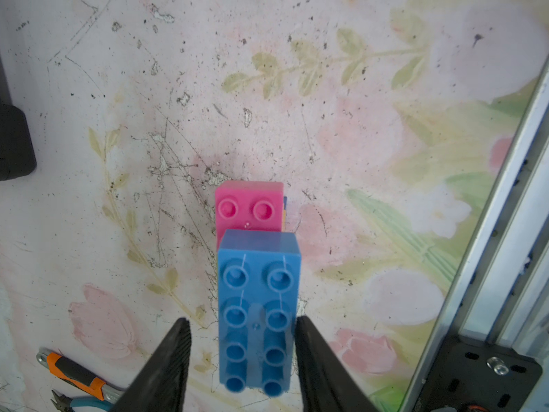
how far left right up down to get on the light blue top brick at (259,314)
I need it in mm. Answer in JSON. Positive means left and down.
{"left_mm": -6, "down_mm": -9}
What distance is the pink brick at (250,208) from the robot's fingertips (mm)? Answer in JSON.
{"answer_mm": 48}
